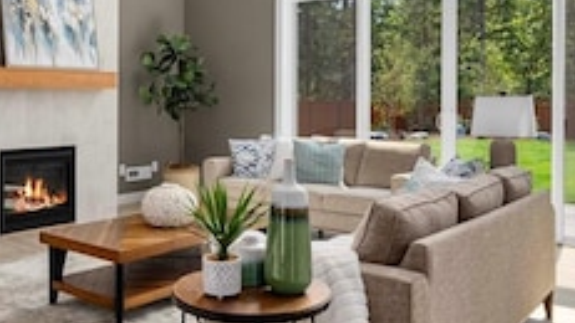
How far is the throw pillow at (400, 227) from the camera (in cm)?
228.8
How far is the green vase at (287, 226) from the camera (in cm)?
191.3
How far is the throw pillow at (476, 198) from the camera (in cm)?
280.1
